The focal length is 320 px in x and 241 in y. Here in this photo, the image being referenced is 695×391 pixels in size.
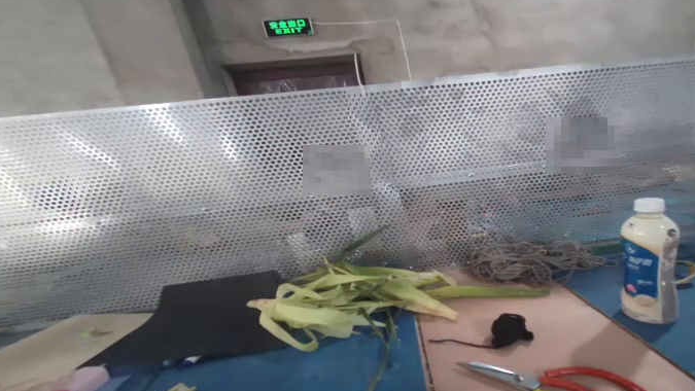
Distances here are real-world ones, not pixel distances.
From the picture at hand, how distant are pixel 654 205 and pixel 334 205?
0.513 m

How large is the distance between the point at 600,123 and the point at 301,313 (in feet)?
2.311

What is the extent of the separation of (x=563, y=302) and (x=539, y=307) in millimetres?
41

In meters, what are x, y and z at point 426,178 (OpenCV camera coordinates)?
(0.155, -0.045, 0.612)

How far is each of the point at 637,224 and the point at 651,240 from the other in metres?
0.029

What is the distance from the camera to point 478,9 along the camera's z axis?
2.162m

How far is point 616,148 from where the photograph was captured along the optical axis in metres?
0.556

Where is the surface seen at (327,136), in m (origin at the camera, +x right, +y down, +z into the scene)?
(-0.031, -0.143, 0.625)

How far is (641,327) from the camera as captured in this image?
33.8cm

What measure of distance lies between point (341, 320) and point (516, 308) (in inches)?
10.60

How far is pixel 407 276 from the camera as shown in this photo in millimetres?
581

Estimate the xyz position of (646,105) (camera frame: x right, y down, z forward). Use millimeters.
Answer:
(581, -237, 533)

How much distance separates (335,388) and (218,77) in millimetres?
2653

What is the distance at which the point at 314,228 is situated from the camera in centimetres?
67.3

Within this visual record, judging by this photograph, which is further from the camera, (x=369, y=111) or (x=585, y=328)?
(x=369, y=111)

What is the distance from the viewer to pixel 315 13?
92.08 inches

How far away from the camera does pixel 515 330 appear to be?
1.227 ft

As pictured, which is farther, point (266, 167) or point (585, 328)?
point (266, 167)

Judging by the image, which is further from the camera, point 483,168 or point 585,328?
point 483,168

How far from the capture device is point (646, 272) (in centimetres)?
33.1

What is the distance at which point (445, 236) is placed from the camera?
652 mm
